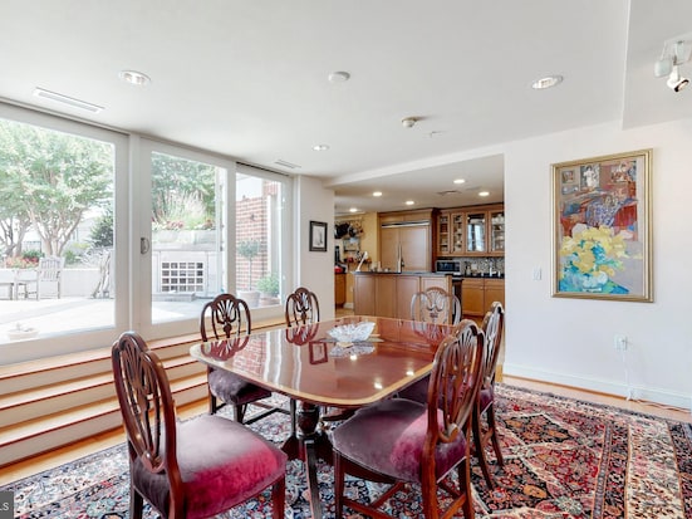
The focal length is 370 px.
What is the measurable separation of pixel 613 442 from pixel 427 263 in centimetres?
555

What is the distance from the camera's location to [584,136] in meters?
3.32

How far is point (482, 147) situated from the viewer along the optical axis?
3923mm

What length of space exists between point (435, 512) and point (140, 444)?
105cm

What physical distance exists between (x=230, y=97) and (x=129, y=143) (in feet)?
4.60

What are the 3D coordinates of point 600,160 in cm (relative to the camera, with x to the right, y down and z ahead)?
(219, -85, 323)

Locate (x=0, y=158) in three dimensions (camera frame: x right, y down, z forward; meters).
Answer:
(-2.61, -0.76, 2.65)

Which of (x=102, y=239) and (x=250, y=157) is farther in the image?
(x=250, y=157)

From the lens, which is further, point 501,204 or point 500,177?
point 501,204

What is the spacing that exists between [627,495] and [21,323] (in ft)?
13.3

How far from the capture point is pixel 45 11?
1.66m

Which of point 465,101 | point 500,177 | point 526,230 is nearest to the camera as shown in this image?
point 465,101

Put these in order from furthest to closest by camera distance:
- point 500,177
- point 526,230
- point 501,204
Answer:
point 501,204 > point 500,177 > point 526,230

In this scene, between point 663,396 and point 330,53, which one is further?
point 663,396

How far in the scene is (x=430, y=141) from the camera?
12.2 feet

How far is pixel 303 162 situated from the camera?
4.48 meters

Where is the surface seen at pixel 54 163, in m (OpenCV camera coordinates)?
(-2.42, -0.79, 2.94)

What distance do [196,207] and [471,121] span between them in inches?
114

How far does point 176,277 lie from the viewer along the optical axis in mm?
3778

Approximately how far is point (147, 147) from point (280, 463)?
327cm

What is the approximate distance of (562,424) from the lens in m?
2.59

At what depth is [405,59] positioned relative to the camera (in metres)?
2.17

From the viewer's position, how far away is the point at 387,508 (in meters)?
1.70
